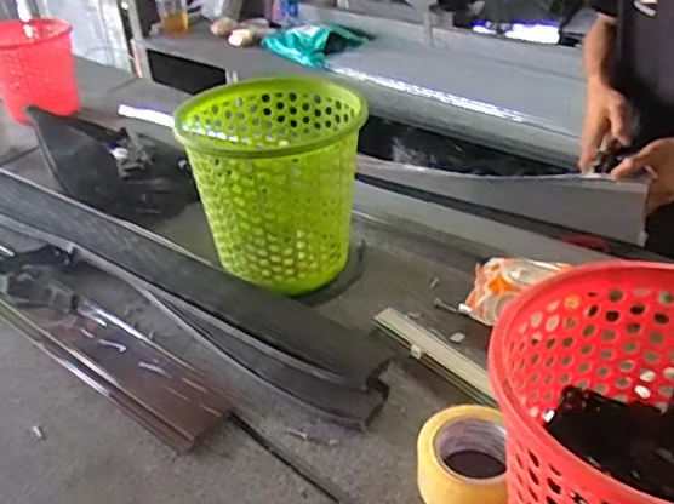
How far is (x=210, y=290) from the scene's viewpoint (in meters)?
0.912

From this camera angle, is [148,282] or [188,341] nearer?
[188,341]

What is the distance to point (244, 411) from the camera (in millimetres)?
773

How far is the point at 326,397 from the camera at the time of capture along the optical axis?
30.58 inches

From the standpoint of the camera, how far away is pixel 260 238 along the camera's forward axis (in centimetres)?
88.2

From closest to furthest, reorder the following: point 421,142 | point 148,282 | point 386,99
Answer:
point 148,282 → point 386,99 → point 421,142

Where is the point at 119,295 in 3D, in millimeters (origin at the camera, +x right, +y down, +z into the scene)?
(-310, 61, 971)

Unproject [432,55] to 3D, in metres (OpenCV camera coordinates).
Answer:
(0.291, -0.603, 2.085)

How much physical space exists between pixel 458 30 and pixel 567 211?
1.175 metres

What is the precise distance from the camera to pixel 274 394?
79.1cm

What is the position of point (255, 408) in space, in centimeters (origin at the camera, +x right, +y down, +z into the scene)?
(-9.3, 17.9, 77.7)

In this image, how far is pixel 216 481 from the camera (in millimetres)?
705

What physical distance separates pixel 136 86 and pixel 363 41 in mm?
717

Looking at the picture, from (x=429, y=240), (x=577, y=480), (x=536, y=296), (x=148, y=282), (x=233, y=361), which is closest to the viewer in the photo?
(x=577, y=480)

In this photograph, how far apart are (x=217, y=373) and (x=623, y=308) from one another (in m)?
0.468

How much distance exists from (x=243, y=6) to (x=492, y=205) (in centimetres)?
178.2

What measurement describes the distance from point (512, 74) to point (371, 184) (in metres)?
1.057

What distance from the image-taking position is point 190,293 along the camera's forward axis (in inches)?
36.46

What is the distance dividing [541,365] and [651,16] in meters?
0.728

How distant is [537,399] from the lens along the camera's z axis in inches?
23.45

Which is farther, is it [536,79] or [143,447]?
[536,79]

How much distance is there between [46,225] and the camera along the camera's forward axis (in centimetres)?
109.8

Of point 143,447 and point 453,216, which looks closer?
point 143,447
